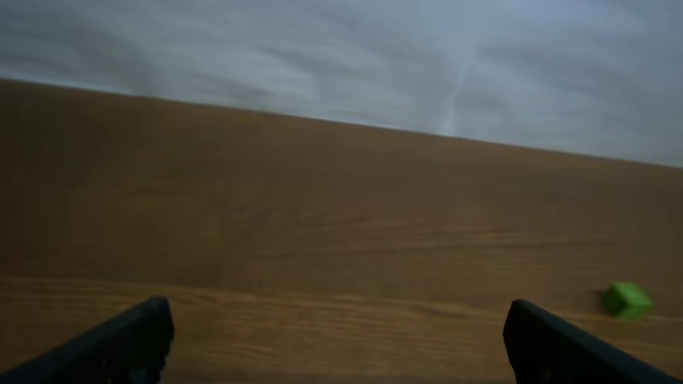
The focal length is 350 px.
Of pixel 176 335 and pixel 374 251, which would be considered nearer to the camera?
pixel 176 335

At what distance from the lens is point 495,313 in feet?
1.105

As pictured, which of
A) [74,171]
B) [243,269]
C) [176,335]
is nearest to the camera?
[176,335]

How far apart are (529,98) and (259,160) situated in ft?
1.634

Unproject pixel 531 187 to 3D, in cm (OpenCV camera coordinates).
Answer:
(32.1, -0.9, 55.8)

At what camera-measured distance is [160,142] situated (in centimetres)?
49.8

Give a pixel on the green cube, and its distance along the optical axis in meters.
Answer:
[626,301], 0.351 meters

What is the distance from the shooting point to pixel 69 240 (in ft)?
1.091

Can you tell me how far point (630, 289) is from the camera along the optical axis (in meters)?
0.360

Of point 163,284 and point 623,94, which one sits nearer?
point 163,284

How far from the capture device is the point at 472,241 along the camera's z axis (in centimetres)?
42.4

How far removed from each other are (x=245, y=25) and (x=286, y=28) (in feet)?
0.208

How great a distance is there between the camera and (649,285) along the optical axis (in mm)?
405

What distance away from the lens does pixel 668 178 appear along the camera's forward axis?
0.672 meters

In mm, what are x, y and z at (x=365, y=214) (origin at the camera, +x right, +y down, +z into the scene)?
(40, 27, 434)

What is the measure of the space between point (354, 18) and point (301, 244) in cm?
37.5

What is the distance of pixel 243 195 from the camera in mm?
428

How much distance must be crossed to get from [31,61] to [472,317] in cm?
75.0
